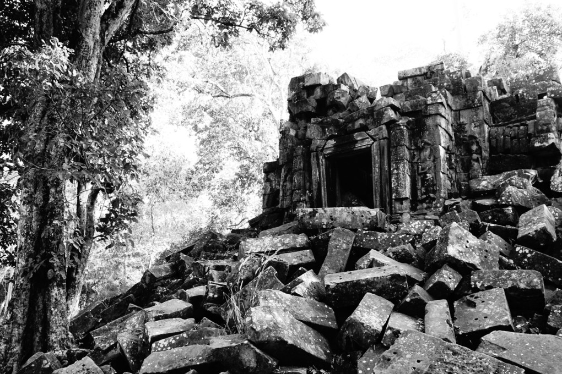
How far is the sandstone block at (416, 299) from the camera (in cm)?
348.8
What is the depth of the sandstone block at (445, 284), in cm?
368.0
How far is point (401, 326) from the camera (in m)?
3.197
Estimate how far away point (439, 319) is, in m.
3.135
